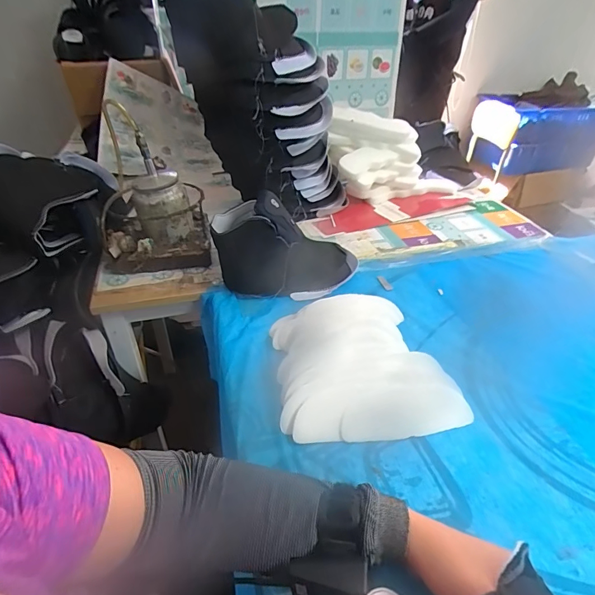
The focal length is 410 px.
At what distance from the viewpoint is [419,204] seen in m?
1.165

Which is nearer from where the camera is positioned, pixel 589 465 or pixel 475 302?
pixel 589 465

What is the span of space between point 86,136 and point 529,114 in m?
2.204

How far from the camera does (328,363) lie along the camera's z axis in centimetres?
55.6

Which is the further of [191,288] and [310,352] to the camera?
[191,288]

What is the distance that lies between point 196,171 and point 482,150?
6.137 feet

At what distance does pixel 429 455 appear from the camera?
0.499 m

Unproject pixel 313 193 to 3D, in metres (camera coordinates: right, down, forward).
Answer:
(0.039, -0.254, 1.005)

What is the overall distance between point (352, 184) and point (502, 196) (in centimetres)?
171.7

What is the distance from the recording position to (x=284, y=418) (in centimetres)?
51.9

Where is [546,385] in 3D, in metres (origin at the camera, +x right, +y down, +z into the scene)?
(0.354, 0.126, 0.585)

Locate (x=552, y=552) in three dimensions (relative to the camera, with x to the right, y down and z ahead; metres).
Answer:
(0.256, 0.256, 0.412)

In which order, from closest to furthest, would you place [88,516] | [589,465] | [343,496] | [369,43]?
1. [88,516]
2. [343,496]
3. [589,465]
4. [369,43]

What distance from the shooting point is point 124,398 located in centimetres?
76.1

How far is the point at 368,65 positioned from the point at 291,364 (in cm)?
91.0

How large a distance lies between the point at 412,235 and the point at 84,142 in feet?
3.736

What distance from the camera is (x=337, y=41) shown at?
1055 mm

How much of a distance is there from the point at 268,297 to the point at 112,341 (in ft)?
1.028

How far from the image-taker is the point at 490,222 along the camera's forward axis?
3.378 feet

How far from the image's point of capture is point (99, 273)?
0.797 m

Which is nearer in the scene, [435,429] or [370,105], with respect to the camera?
[435,429]

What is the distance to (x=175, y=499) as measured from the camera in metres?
0.384

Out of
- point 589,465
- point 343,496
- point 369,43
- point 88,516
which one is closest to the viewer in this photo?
point 88,516
